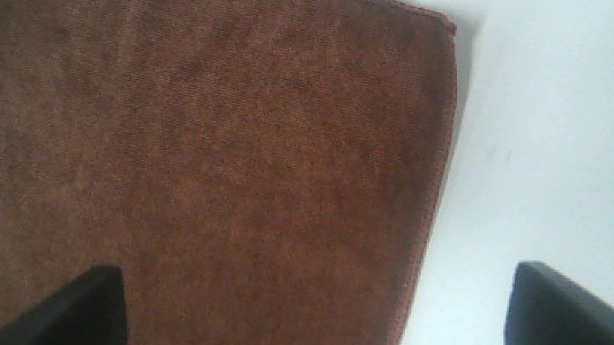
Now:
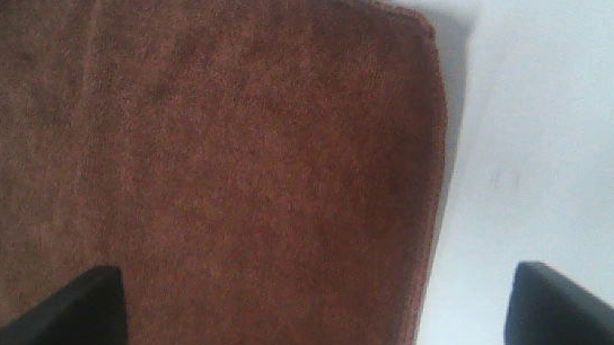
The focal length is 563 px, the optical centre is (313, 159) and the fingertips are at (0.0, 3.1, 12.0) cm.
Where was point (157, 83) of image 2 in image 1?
[191, 62]
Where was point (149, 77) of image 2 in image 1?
[184, 55]
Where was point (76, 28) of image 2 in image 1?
[114, 8]
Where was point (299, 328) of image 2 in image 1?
[311, 281]
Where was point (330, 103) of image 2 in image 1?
[352, 86]
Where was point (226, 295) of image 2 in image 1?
[244, 253]
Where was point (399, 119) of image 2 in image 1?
[414, 102]
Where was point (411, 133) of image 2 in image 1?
[424, 114]
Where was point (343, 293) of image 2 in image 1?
[354, 251]
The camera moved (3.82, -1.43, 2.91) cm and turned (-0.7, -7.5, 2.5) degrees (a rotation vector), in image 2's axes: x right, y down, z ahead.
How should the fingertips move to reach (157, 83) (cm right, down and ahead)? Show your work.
In image 1: (191, 62)
Lens distortion: small
With the camera's turn undone = (191, 62) rotated by (0.7, 7.5, -2.5) degrees = (262, 61)
Parallax in x = 262 − 157 = 105 px
Pixels from centre = 262 − 313 = -51 px
Depth = (focal length × move right − pixels from centre × move ahead) ÷ parallax = (563 × 3.82 − (-51) × 2.91) ÷ 105 = (2150.66 − (-148.41)) ÷ 105 = 2299.07 ÷ 105 = 21.9 cm
Right of the camera = (x − centre x) × depth ÷ focal length = (157 − 313) × 21.9 ÷ 563 = -6.1 cm
Down from the camera = (y − centre y) × depth ÷ focal length = (83 − 159) × 21.9 ÷ 563 = -3.0 cm
From the fingertips = (right, down, depth) − fingertips = (-6.1, -3.0, 21.9) − (0.0, 3.1, 12.0) = (-6.1, -6.1, 9.9) cm
Would closing now pinch that exact spot? no
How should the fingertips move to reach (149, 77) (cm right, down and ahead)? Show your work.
In image 1: (184, 55)
Lens distortion: small
With the camera's turn undone = (184, 55) rotated by (0.7, 7.5, -2.5) degrees = (255, 54)
Parallax in x = 255 − 149 = 106 px
Pixels from centre = 255 − 313 = -58 px
Depth = (focal length × move right − pixels from centre × move ahead) ÷ parallax = (563 × 3.82 − (-58) × 2.91) ÷ 106 = (2150.66 − (-168.78)) ÷ 106 = 2319.44 ÷ 106 = 21.9 cm
Right of the camera = (x − centre x) × depth ÷ focal length = (149 − 313) × 21.9 ÷ 563 = -6.4 cm
Down from the camera = (y − centre y) × depth ÷ focal length = (77 − 159) × 21.9 ÷ 563 = -3.2 cm
From the fingertips = (right, down, depth) − fingertips = (-6.4, -3.2, 21.9) − (0.0, 3.1, 12.0) = (-6.4, -6.3, 9.9) cm
Would closing now pinch that exact spot? no
